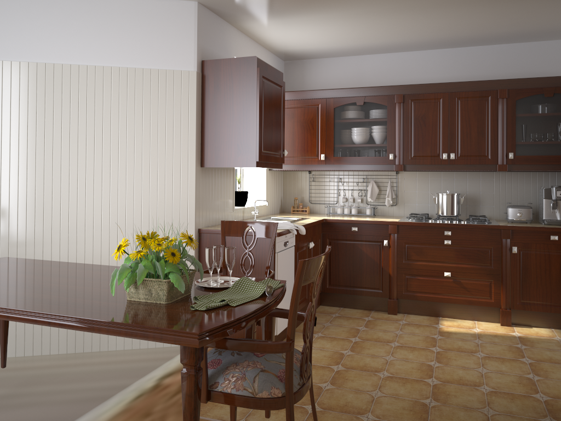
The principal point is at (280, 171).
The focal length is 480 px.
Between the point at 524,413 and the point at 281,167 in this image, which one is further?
the point at 281,167

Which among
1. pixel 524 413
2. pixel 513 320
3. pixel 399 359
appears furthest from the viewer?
pixel 513 320

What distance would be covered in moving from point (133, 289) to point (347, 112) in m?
3.23

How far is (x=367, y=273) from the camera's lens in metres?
4.33

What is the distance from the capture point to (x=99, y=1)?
10.9 ft

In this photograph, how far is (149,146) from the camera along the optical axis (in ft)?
11.1

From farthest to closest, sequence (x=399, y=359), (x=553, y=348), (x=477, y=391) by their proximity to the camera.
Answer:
(x=553, y=348) > (x=399, y=359) > (x=477, y=391)

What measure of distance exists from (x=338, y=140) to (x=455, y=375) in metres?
2.29

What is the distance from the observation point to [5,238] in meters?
3.18

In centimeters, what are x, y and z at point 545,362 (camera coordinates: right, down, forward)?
(172, 124, 314)

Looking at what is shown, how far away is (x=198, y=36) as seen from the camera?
11.5 feet

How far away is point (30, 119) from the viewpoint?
127 inches

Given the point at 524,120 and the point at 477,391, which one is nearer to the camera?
the point at 477,391

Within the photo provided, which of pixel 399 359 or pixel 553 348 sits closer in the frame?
pixel 399 359

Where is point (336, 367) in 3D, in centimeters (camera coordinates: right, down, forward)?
(35, 122, 303)

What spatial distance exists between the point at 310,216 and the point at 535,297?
199 cm

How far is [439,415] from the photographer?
7.95 ft

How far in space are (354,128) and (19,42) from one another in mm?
2780

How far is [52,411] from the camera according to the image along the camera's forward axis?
245 cm

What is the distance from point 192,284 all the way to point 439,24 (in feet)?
10.3

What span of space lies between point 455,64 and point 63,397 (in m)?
4.16

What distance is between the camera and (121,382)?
9.21ft

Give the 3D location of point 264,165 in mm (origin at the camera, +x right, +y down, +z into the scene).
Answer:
(-114, -43, 3531)
